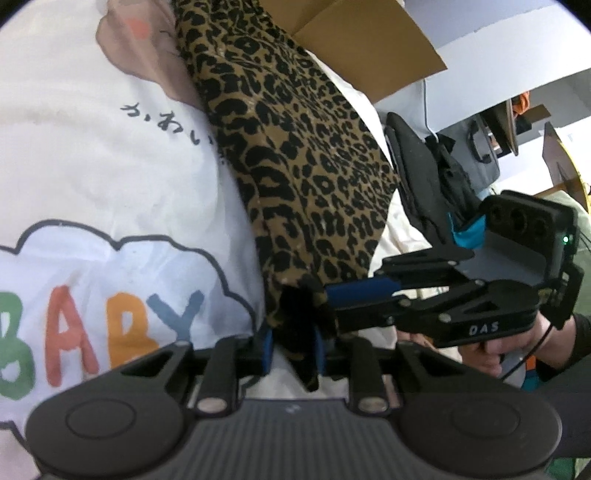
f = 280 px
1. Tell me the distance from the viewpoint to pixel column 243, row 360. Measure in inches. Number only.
3.6
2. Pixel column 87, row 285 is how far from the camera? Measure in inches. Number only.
4.0
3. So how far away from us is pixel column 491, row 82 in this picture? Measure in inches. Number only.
15.9
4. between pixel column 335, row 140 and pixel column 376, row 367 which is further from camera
pixel column 335, row 140
